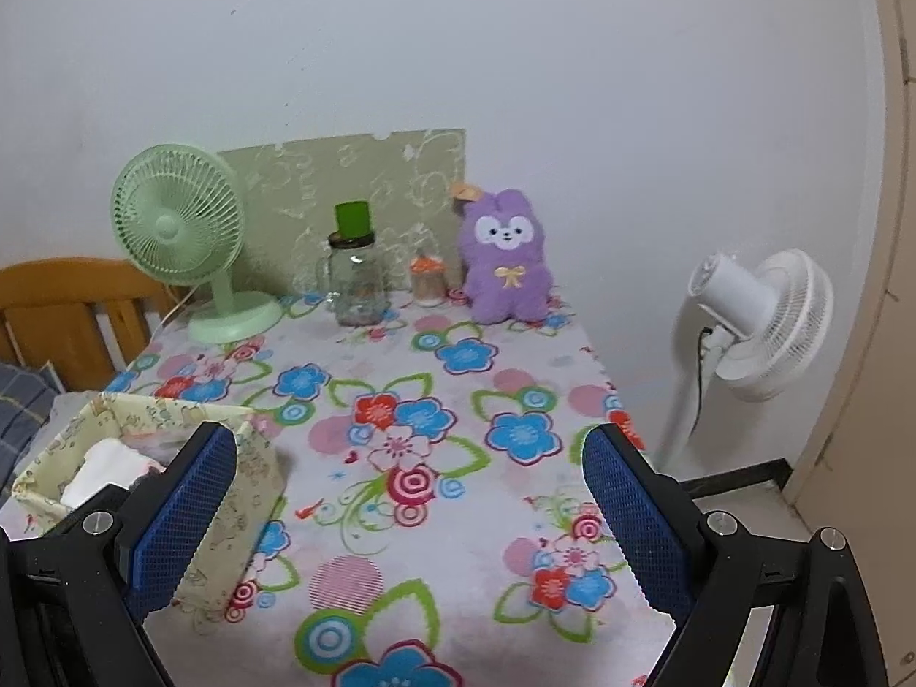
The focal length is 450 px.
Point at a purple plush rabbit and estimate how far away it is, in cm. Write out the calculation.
Location: (499, 242)
Edges: (464, 262), (543, 253)
Span in the image = √((543 - 464)² + (262 - 253)²) = 80 px
Real span ≈ 12.4 cm
Depth = focal length × real span / span in the image = 450 × 12.4 / 80 = 69.8 cm
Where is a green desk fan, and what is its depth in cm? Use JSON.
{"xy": [178, 215], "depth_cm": 55.1}
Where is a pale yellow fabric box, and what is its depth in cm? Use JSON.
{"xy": [211, 579], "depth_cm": 25.5}
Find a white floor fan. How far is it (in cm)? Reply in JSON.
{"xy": [771, 314], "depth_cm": 58.1}
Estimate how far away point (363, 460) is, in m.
0.434
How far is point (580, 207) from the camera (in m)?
0.747
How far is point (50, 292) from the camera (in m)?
0.842
